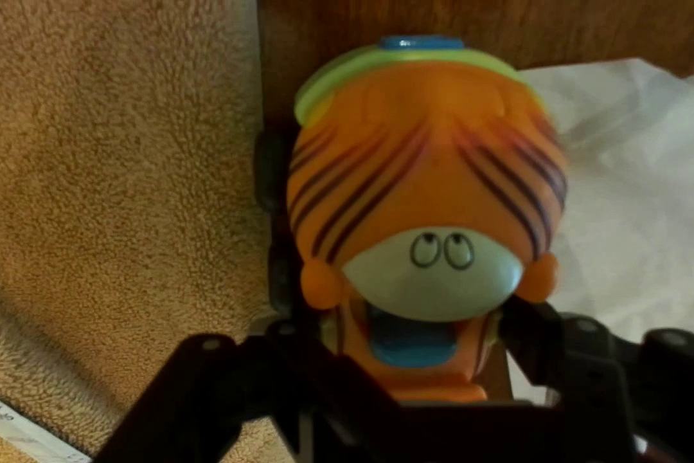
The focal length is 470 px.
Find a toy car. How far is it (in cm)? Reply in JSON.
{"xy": [410, 185], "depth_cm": 11.7}
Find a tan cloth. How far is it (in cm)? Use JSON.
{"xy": [88, 235], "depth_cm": 17.5}
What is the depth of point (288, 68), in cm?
15.1
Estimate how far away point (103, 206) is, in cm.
17.0
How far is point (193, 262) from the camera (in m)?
0.184
